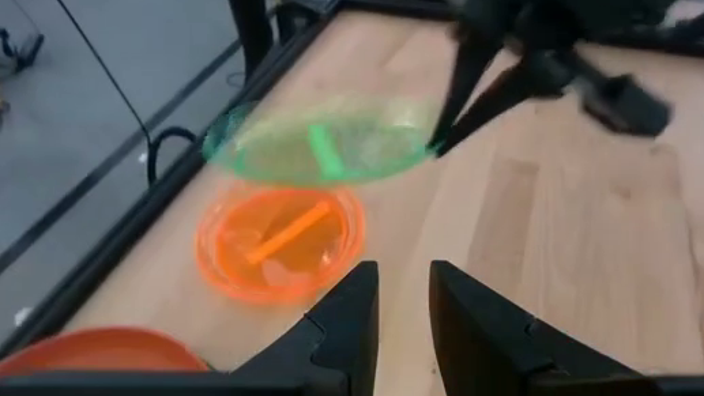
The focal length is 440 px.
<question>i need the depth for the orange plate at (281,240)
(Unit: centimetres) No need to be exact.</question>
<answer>42 centimetres</answer>
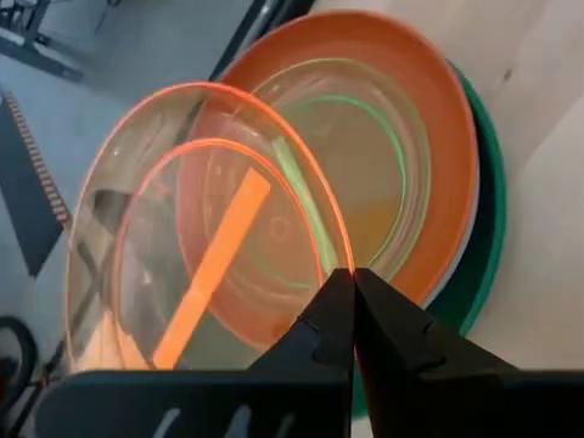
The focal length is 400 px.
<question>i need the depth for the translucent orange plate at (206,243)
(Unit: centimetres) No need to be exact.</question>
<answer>16 centimetres</answer>
